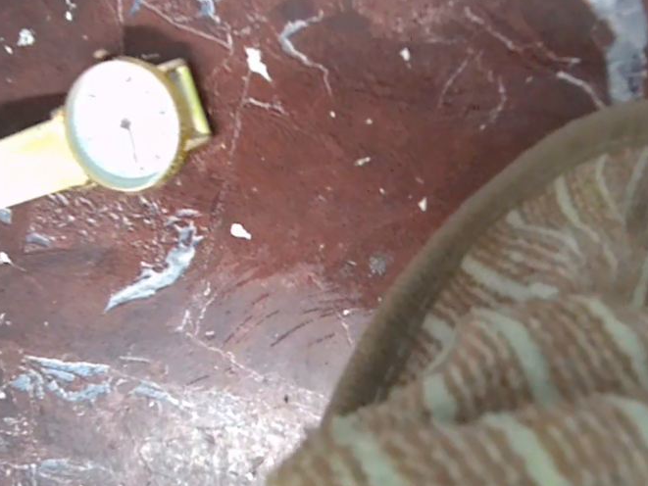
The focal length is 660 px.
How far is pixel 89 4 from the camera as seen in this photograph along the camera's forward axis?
17.5 centimetres

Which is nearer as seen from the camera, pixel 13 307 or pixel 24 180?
pixel 24 180

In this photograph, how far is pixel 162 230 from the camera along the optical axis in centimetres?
18.2

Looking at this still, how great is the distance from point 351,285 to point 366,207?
2.0 centimetres

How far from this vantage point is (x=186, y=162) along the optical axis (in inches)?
6.95

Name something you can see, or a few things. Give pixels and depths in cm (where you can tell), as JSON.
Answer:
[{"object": "brown striped cloth", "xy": [583, 458]}, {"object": "white dial", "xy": [125, 122], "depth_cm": 16.4}]

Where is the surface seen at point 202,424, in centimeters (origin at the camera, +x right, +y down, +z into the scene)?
(-3.5, 5.0, 19.1)

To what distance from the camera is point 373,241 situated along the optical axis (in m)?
0.168

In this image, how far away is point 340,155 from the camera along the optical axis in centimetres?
16.6

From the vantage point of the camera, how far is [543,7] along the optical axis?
14.8 cm

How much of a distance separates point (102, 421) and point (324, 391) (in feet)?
0.235

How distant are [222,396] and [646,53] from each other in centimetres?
13.4

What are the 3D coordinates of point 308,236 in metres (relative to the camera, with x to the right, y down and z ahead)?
(-0.004, -0.001, 0.172)

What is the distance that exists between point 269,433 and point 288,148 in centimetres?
7.5

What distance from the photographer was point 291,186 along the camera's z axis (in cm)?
17.0

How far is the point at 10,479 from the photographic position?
0.214 metres

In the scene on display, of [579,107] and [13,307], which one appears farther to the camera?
[13,307]
